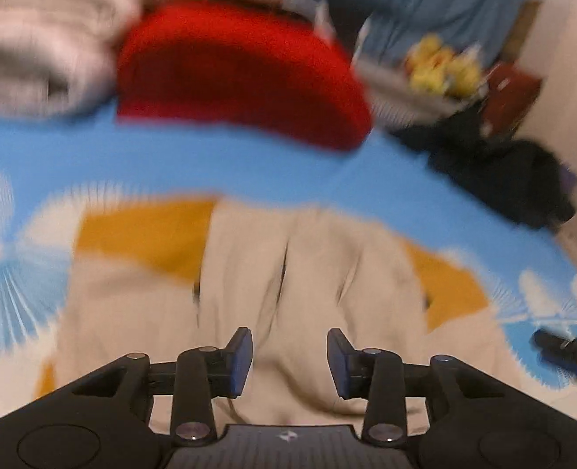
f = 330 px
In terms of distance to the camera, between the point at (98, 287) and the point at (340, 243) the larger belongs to the point at (340, 243).
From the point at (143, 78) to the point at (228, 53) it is 180 mm.
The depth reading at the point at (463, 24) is 1502 mm.
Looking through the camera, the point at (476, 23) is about 1462 mm away.
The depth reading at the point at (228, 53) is 541 mm.
